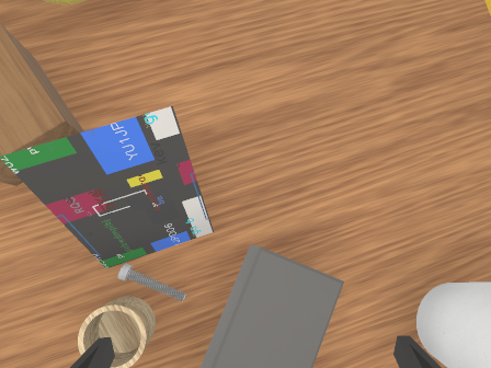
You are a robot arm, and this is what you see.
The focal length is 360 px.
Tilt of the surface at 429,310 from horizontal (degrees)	83°
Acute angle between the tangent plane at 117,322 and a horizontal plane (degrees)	0°
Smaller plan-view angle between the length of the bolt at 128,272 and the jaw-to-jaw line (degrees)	24°
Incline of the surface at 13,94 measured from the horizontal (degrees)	0°
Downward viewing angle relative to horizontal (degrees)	80°
